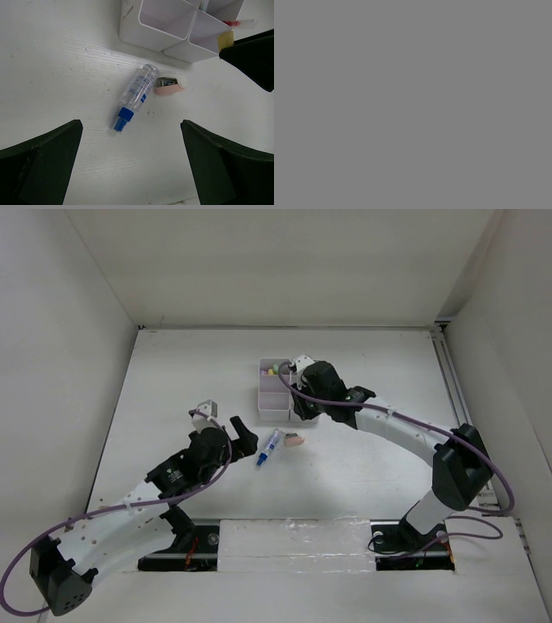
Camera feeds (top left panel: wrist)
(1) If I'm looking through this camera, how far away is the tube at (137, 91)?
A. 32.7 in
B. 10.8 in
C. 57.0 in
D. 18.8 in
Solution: B.
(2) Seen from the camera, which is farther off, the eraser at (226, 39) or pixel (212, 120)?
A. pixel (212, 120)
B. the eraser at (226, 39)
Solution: A.
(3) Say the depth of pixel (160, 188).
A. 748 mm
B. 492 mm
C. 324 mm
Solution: C.
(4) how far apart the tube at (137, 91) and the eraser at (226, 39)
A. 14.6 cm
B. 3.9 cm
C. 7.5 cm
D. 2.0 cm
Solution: A.
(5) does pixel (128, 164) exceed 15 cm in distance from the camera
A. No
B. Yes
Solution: B.
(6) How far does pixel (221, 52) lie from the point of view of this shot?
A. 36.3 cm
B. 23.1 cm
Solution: B.
